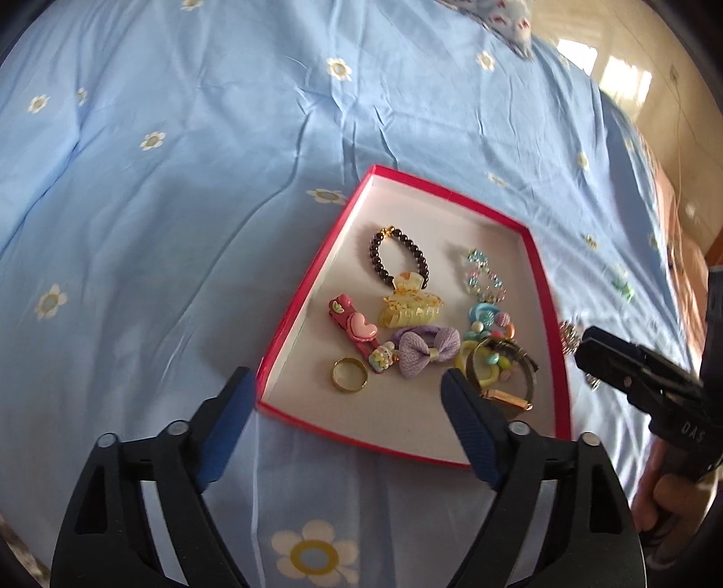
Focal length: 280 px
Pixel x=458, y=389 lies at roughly 9.1cm from the camera.
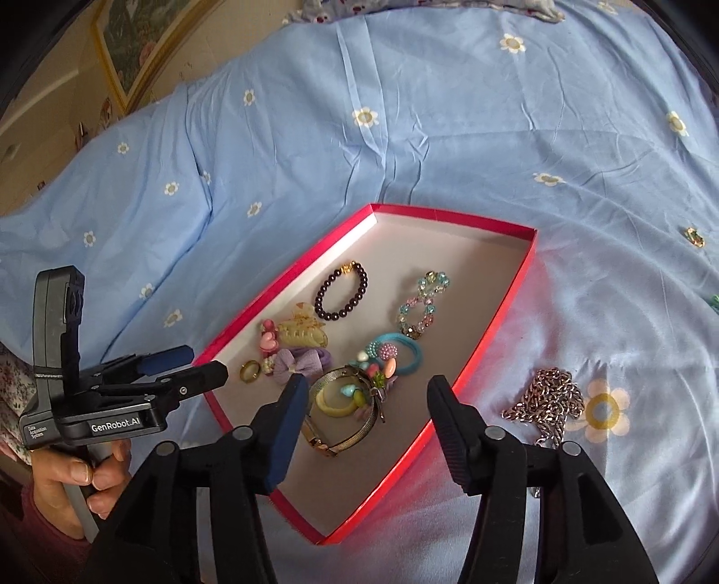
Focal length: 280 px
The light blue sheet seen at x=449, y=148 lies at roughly 38.3cm from the camera.
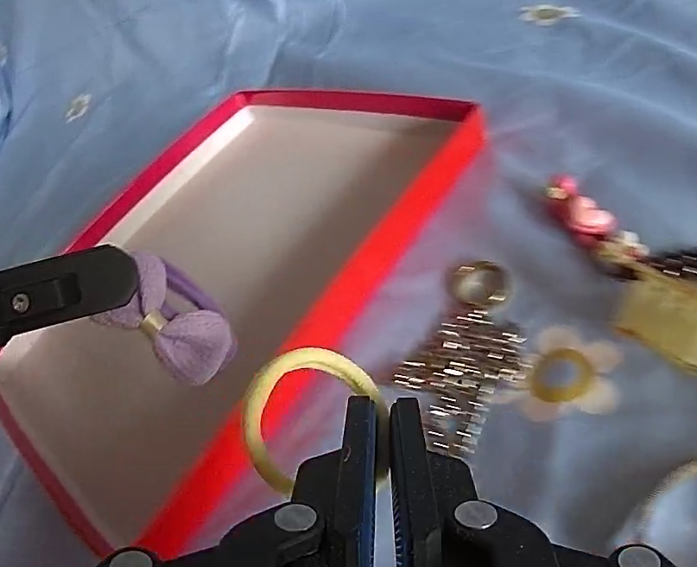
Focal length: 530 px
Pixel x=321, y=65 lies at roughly 41.3cm from the camera.
